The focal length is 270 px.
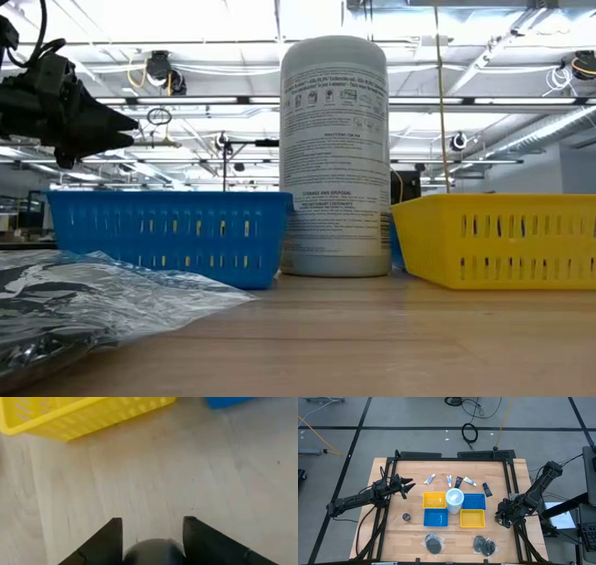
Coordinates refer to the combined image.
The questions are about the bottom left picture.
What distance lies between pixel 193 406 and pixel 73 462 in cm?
9.3

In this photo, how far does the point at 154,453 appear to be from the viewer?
181mm

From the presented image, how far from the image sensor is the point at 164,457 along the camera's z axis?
7.07 inches

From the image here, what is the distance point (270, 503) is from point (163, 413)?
89 mm

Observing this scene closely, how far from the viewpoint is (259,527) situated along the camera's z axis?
0.530ft

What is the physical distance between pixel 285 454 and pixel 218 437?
0.041 m

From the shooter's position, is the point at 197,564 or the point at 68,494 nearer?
the point at 197,564

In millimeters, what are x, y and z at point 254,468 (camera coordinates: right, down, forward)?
(64, -8, 169)

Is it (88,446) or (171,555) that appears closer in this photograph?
(171,555)

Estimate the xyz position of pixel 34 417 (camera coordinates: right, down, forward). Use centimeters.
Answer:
(-7.6, -4.2, 16.9)

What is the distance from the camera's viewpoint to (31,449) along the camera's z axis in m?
0.196

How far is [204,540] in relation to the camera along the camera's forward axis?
0.083 meters

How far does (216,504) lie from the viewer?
16.8cm

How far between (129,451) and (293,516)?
0.109 m

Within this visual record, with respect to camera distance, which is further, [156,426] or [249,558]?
[156,426]

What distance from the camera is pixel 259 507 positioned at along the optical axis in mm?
164

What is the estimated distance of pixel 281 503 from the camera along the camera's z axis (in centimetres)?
16.4
